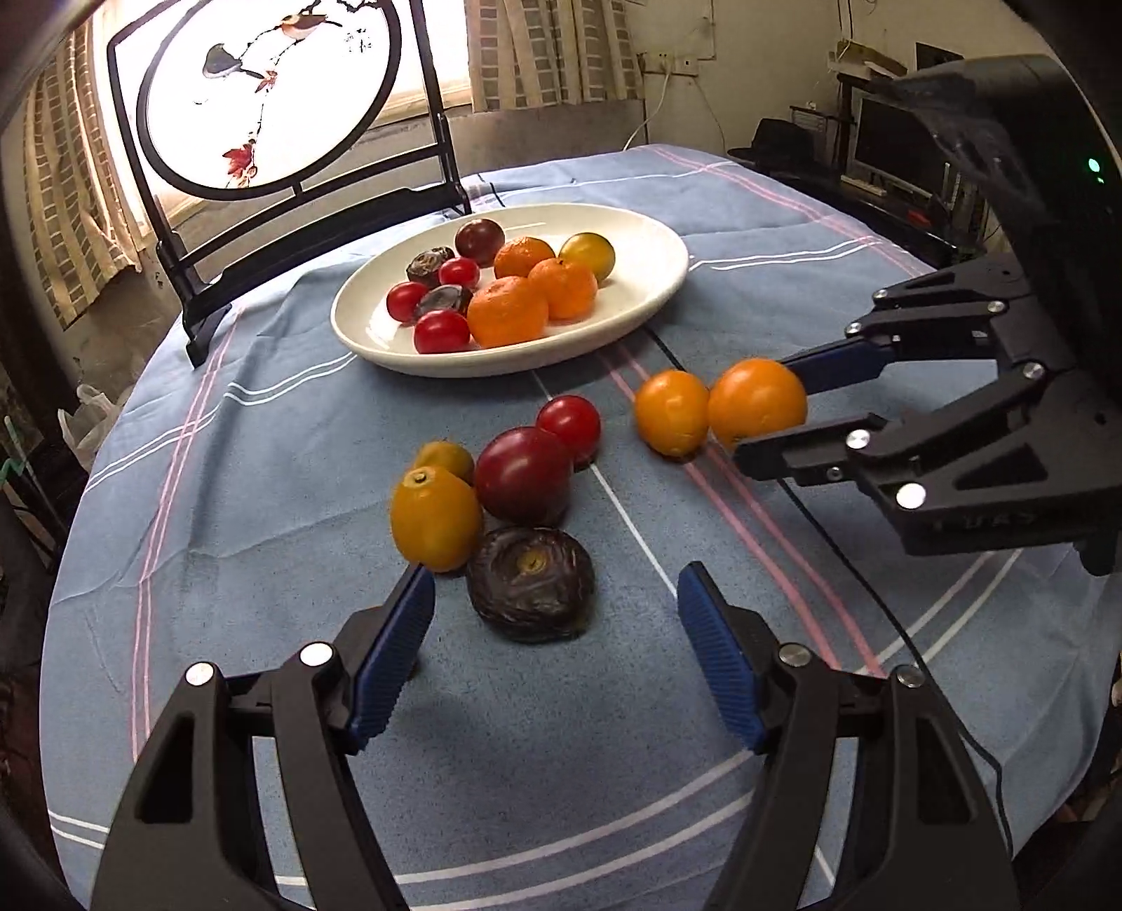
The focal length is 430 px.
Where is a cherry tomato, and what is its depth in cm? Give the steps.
Location: (570, 419)
Edge pixels: (550, 401), (597, 448)
Size in pixels = √((597 - 550)² + (448 - 401)²) = 66 px
Real size ≈ 2.8 cm
Distance from the camera = focal length · real size / size in pixels = 430 · 2.8 / 66 = 18.2 cm
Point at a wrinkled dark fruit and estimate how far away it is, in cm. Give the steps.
Location: (531, 580)
Edge pixels: (467, 585), (594, 585)
Size in pixels = 594 - 467 = 127 px
Real size ≈ 4.2 cm
Distance from the camera = focal length · real size / size in pixels = 430 · 4.2 / 127 = 14.2 cm
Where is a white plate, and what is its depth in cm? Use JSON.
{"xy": [652, 257], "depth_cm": 28.9}
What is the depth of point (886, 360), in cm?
12.3
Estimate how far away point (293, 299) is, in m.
0.36
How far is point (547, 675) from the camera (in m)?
0.14
